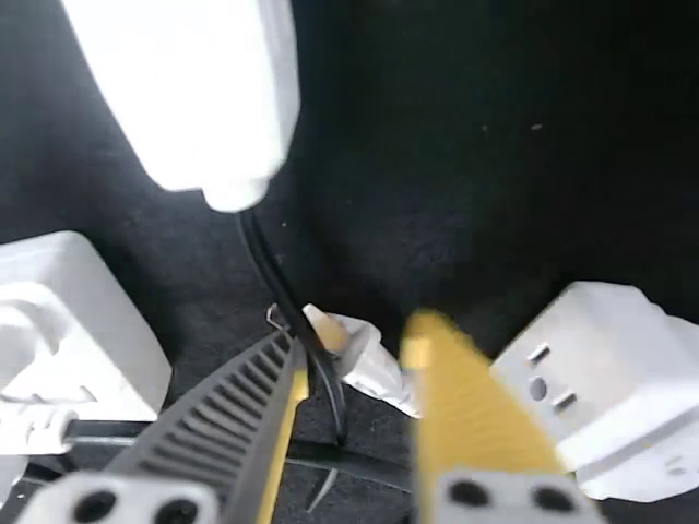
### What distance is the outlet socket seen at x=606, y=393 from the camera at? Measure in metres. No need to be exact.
The camera sees the outlet socket seen at x=606, y=393 at a depth of 0.10 m.

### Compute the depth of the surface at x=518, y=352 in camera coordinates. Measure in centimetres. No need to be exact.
From where the picture was taken, the surface at x=518, y=352 is about 13 cm away.

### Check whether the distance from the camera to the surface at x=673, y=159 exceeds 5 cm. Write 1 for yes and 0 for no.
1

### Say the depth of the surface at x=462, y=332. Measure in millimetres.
Seen from the camera, the surface at x=462, y=332 lies at a depth of 131 mm.

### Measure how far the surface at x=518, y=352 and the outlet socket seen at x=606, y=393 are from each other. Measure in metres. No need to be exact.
Taking depth into account, the surface at x=518, y=352 and the outlet socket seen at x=606, y=393 are 0.03 m apart.

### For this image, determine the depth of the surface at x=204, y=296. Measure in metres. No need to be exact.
From the lens, the surface at x=204, y=296 is about 0.12 m away.

